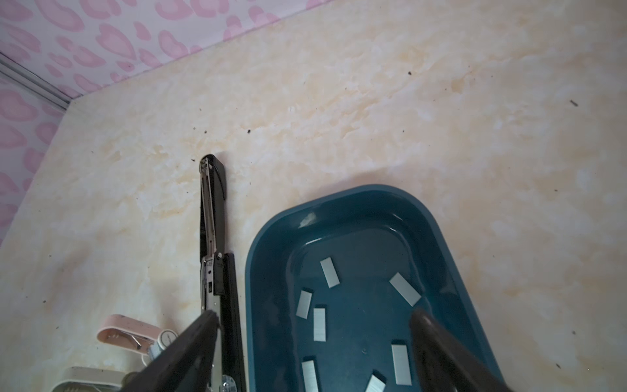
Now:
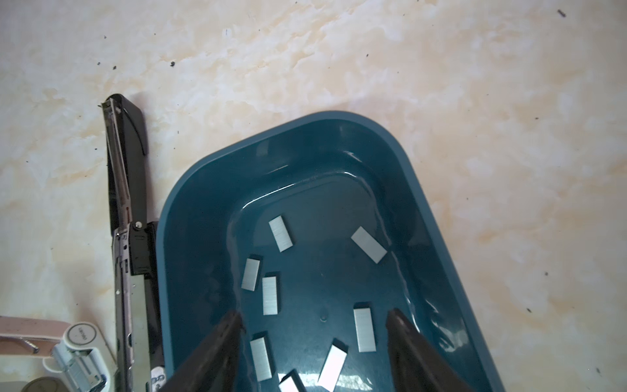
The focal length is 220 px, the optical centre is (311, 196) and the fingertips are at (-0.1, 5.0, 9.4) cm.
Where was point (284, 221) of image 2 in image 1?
[332, 262]
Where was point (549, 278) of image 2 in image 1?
[576, 337]
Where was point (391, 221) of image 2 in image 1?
[424, 270]
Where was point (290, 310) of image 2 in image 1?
[335, 339]
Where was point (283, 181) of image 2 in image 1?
[332, 229]
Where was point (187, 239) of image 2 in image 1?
[262, 271]
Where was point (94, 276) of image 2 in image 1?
[178, 293]
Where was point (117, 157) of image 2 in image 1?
[208, 201]
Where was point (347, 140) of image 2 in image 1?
[387, 204]
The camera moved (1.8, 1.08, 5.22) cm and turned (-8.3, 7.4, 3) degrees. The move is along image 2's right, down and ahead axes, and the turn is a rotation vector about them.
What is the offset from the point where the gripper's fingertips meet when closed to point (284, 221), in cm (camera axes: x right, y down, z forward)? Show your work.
In image 1: (332, 262)
Lens distortion: small
Corrected for the turn = (332, 262) rotated by (8.3, -7.4, -3) degrees = (306, 228)
Disparity in x = 306 - 284 = 22 px
Pixels from centre = 306 - 311 = -5 px
Depth = (focal length · move right - pixels from centre · move ahead) / disparity = (220 · 1.8 - (-5) · 5.22) / 22 = (396 - (-26.1)) / 22 = 422.1 / 22 = 19.2 cm
Right of the camera = (x - centre x) · depth / focal length = (284 - 311) · 19.2 / 220 = -2.4 cm
Down from the camera = (y - centre y) · depth / focal length = (221 - 196) · 19.2 / 220 = 2.2 cm
From the fingertips = (right, down, depth) - fingertips = (-2.4, 2.2, 19.2) - (-0.1, 5.0, 9.4) = (-2.3, -2.8, 9.8) cm
Is that point where the fingertips would close? no
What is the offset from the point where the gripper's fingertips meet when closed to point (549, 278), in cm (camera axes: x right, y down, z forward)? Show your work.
In image 1: (576, 337)
Lens distortion: small
Corrected for the turn = (576, 337) rotated by (8.3, -7.4, -3) degrees = (506, 271)
Disparity in x = 506 - 549 = -43 px
Pixels from centre = 506 - 311 = 195 px
Depth = (focal length · move right - pixels from centre · move ahead) / disparity = (220 · 1.8 - 195 · 5.22) / (-43) = (396 - 1017.9) / (-43) = -621.9 / (-43) = 14.5 cm
Right of the camera ≈ 15.7 cm
Down from the camera ≈ 5.1 cm
From the fingertips = (right, down, depth) - fingertips = (15.7, 5.1, 14.5) - (-0.1, 5.0, 9.4) = (15.8, 0.1, 5.1) cm
Is that point where the fingertips would close? no
